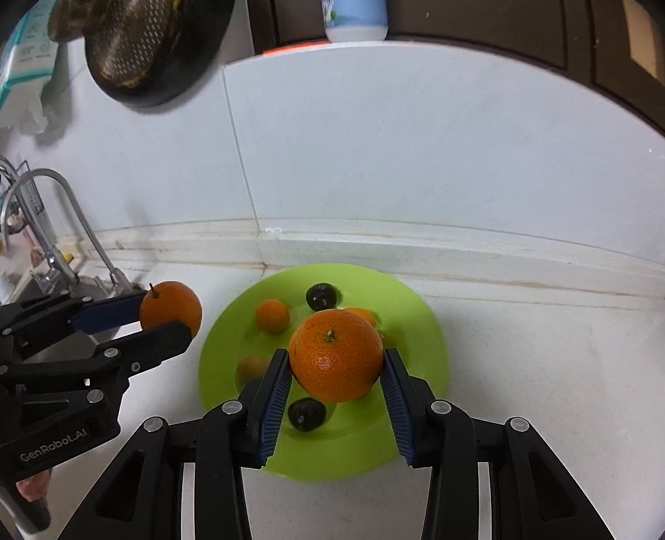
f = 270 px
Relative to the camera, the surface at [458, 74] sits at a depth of 16.8cm.
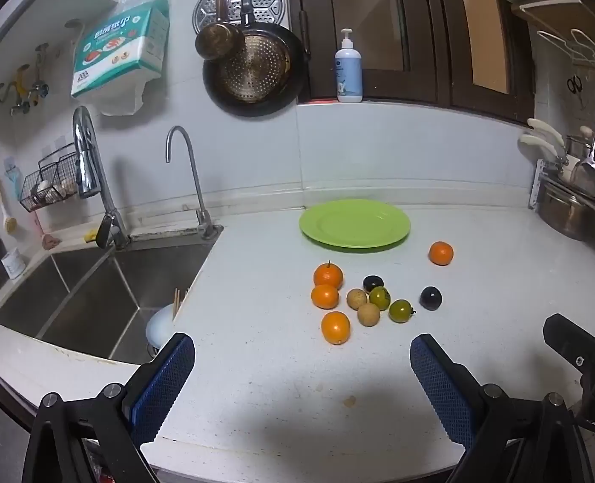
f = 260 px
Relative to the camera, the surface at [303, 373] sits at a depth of 24.0cm.
